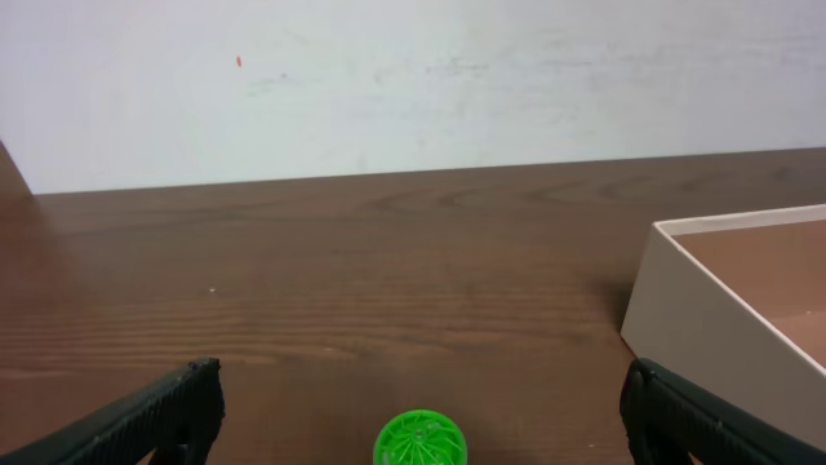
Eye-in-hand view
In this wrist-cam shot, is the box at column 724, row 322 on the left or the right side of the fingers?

right

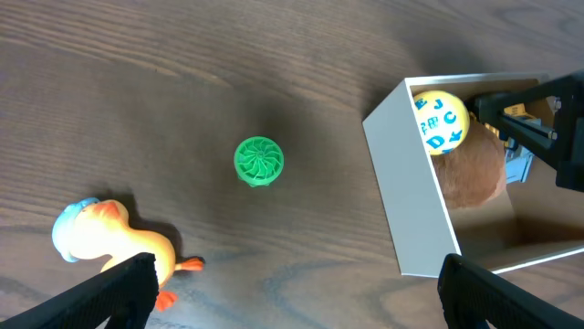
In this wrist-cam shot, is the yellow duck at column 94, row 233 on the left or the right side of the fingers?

left

